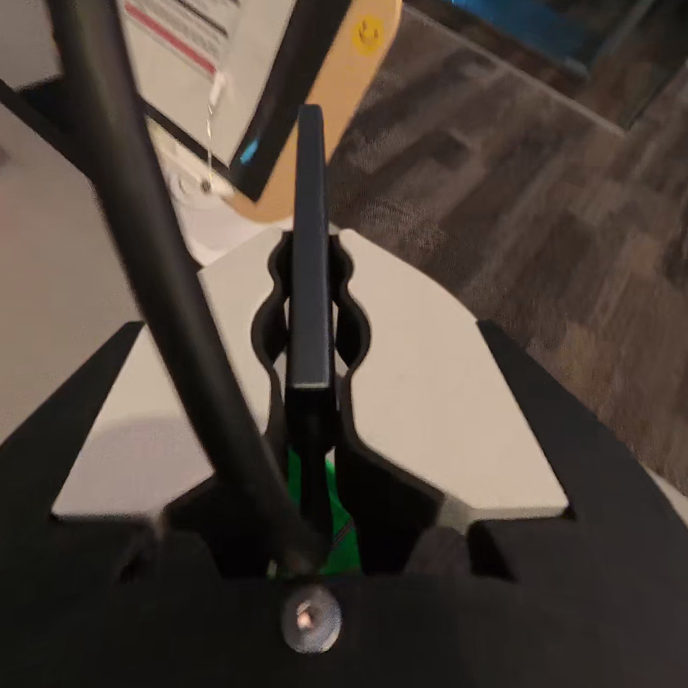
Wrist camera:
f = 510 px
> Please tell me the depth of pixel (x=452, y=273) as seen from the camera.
1.63m
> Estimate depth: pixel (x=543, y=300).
1.67m
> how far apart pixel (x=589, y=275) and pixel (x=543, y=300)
0.26m
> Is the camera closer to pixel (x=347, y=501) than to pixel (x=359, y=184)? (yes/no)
Yes
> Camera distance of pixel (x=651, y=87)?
2.72m
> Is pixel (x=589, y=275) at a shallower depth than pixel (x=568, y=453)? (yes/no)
No
